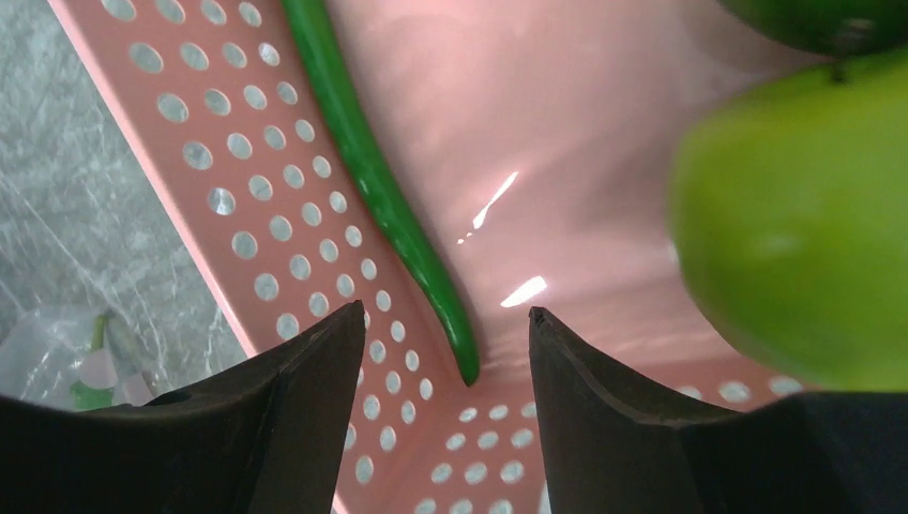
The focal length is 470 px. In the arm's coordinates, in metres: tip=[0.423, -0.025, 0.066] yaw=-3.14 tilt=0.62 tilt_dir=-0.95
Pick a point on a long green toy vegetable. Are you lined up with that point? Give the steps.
Long green toy vegetable: at (322, 75)
Where the gripper would land if lowered vertically: (495, 259)
Gap right in the picture ≈ -0.064 m
Gap up in the picture ≈ 0.071 m
Picture right, in the arm's axes = (cos(yaw), sin(yaw)) = (cos(-3.14), sin(-3.14)) = (-1.000, -0.002)
Picture up, in the arm's axes = (-sin(yaw), cos(yaw)) = (0.002, -1.000)
Move = gap right · picture right + gap up · picture up = -0.064 · (-1.000, -0.002) + 0.071 · (0.002, -1.000) = (0.064, -0.071) m
Goal = tip + move = (0.423, -0.025) + (0.064, -0.071) = (0.487, -0.096) m
Distance to move = √(0.064² + (-0.071)²) = 0.096 m
Lined up (within 0.02 m)? 0.096 ≥ 0.02, so no
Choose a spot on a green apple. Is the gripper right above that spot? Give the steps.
Green apple: at (789, 187)
Where the gripper would land if lowered vertically: (495, 259)
Gap right in the picture ≈ 0.080 m
Gap up in the picture ≈ 0.053 m
Picture right, in the arm's axes = (cos(yaw), sin(yaw)) = (cos(-3.14), sin(-3.14)) = (-1.000, -0.002)
Picture up, in the arm's axes = (-sin(yaw), cos(yaw)) = (0.002, -1.000)
Move = gap right · picture right + gap up · picture up = 0.080 · (-1.000, -0.002) + 0.053 · (0.002, -1.000) = (-0.080, -0.053) m
Goal = tip + move = (0.423, -0.025) + (-0.080, -0.053) = (0.343, -0.078) m
Distance to move = √((-0.080)² + (-0.053)²) = 0.096 m
Lined up (within 0.02 m)? 0.096 ≥ 0.02, so no
